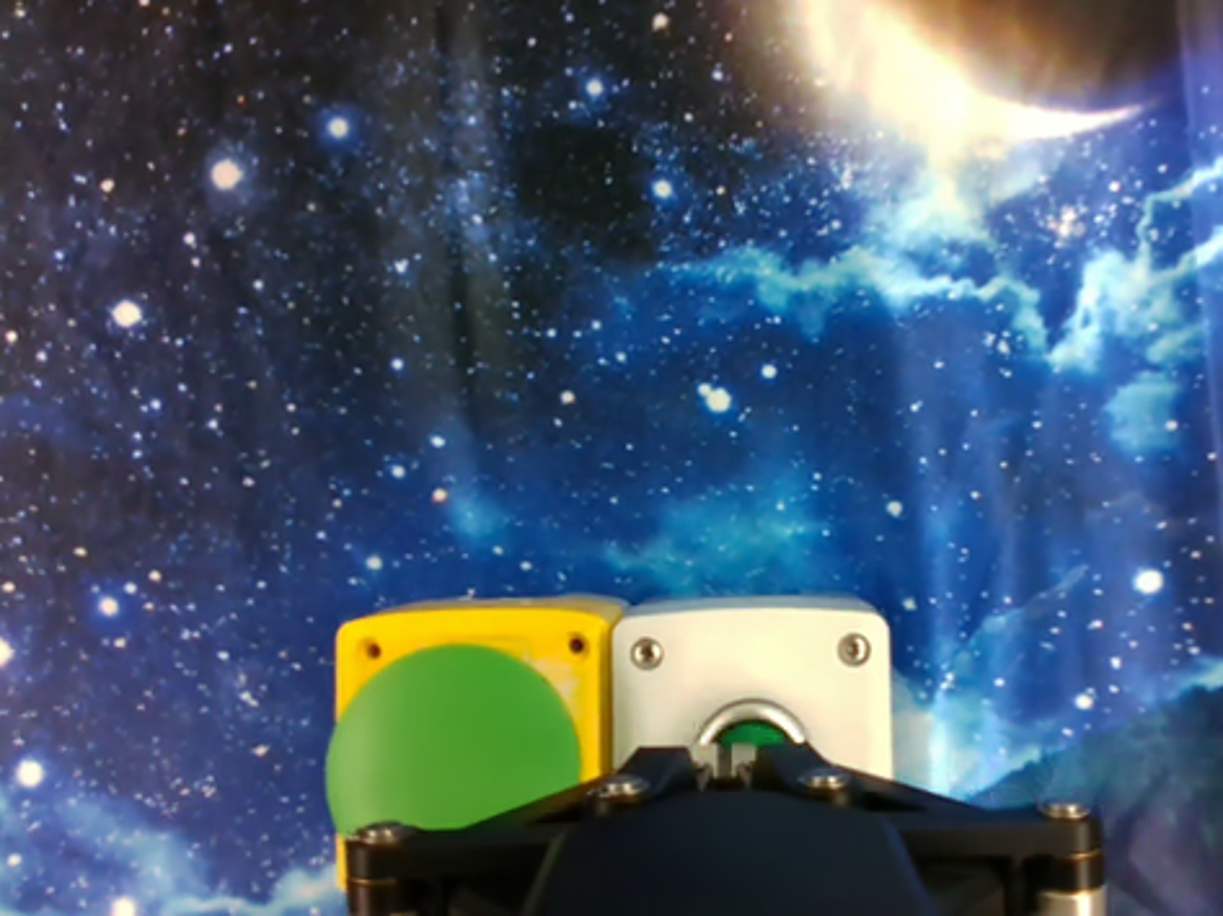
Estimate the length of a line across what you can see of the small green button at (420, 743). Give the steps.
Physical span ≈ 5.8 cm
Edge pixels: (327, 767), (563, 708)
Span in the image = √((563 - 327)² + (767 - 708)²) = 243 px
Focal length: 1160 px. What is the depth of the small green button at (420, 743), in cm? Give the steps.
Distance = focal length × physical span / span in the image = 1160 × 5.8 / 243 = 27.7 cm
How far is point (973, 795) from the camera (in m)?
0.36
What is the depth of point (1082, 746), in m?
0.36
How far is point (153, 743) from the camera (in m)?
0.36
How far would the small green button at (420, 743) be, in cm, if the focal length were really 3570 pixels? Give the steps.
Distance = focal length × physical span / span in the image = 3570 × 5.8 / 243 = 85.2 cm
